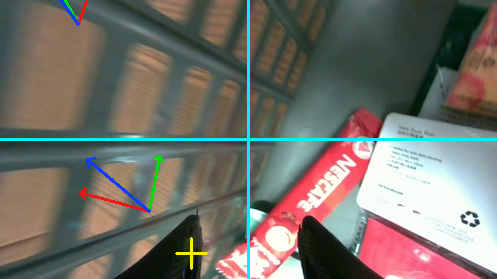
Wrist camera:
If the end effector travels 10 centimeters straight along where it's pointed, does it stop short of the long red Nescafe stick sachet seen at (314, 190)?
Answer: nope
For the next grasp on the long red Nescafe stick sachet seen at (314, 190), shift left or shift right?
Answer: right
